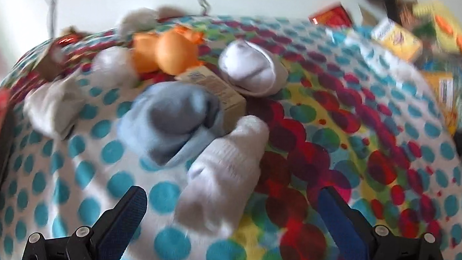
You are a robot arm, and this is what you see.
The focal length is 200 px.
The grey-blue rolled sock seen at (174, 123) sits one hundred twelve millimetres from the camera.
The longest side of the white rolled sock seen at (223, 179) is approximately seventy-four millimetres.
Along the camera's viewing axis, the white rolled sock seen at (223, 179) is one hundred millimetres out.
